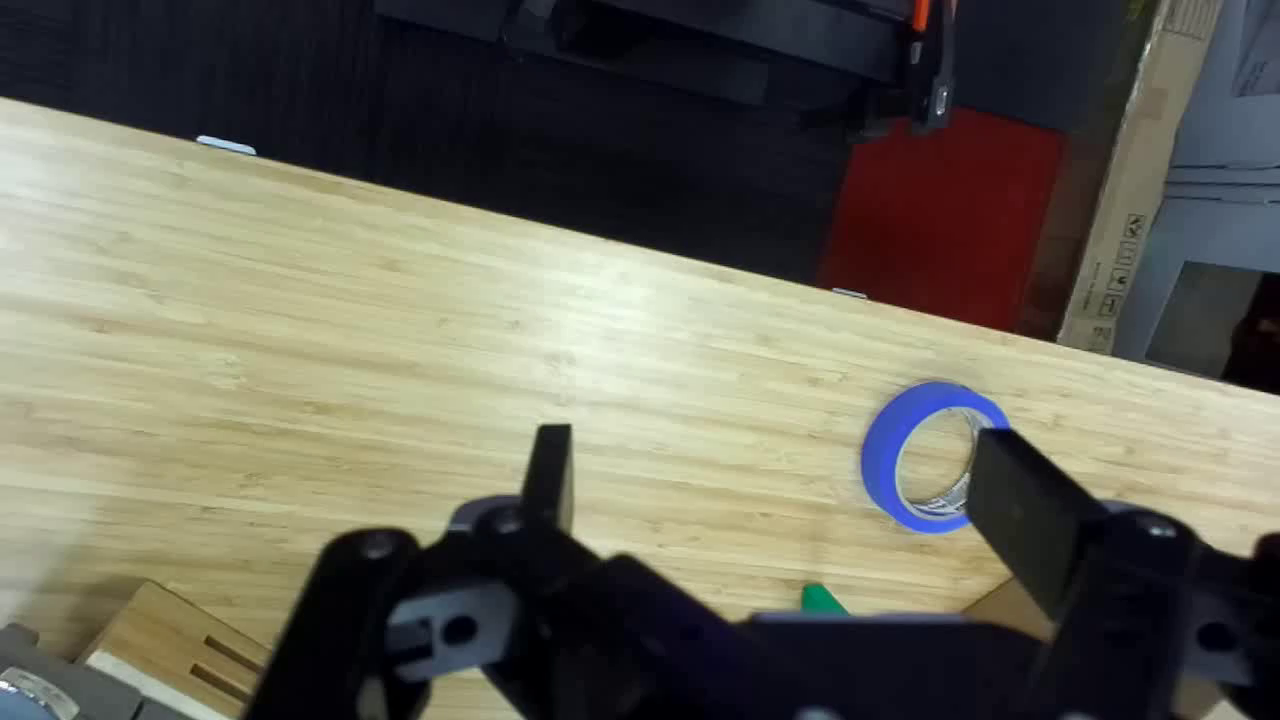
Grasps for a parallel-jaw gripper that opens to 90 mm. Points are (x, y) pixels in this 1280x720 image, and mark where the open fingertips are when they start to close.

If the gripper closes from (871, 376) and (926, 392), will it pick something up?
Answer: No

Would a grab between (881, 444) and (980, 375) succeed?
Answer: No

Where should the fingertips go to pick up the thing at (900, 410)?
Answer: [[845, 444], [908, 455]]

